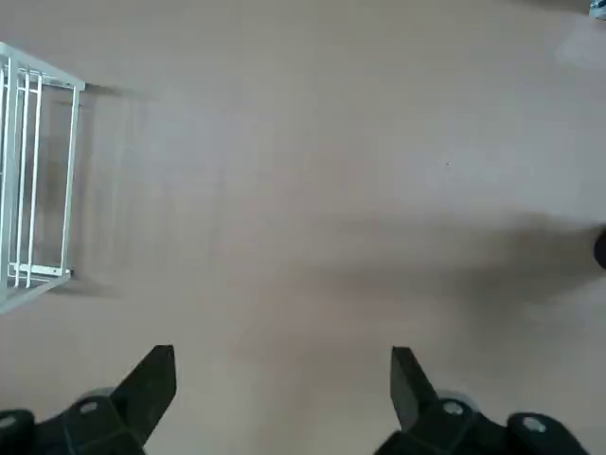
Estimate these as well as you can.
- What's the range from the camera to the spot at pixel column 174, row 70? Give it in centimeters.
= 56.9
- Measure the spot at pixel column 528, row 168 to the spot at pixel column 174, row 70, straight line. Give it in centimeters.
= 61.0
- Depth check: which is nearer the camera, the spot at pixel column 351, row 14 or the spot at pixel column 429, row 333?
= spot at pixel column 351, row 14
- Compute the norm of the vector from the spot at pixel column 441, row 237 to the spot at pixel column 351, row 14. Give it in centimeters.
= 39.3
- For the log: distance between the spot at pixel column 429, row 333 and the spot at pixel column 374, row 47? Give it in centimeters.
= 49.6
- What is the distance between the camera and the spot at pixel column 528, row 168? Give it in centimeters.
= 63.0
